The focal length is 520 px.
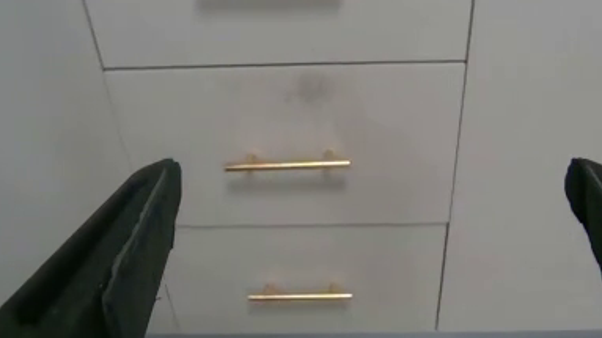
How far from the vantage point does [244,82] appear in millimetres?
567

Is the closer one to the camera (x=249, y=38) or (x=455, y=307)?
(x=249, y=38)

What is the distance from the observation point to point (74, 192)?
67.0 cm

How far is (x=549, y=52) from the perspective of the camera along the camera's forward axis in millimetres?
525

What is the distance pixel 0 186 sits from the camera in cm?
67.4

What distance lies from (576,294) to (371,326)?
30.6 centimetres

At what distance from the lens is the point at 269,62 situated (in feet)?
1.811

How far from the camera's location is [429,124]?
580 millimetres

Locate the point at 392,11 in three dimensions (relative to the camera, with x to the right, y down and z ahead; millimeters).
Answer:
(92, -158, 515)

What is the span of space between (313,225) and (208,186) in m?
0.143

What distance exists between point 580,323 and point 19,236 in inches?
32.68

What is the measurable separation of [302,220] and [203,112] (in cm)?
18.8

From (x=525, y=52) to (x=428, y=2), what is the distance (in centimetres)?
12.0

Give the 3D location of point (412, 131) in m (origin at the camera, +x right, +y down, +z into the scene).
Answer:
(0.129, -0.043, 0.586)

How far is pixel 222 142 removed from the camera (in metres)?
0.611

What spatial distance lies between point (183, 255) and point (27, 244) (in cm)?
21.4

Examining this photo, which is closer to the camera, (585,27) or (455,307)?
(585,27)

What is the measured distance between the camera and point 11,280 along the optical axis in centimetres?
77.4

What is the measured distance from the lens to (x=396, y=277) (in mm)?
712

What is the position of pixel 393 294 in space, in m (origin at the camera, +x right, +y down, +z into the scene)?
(0.135, 0.183, 0.732)
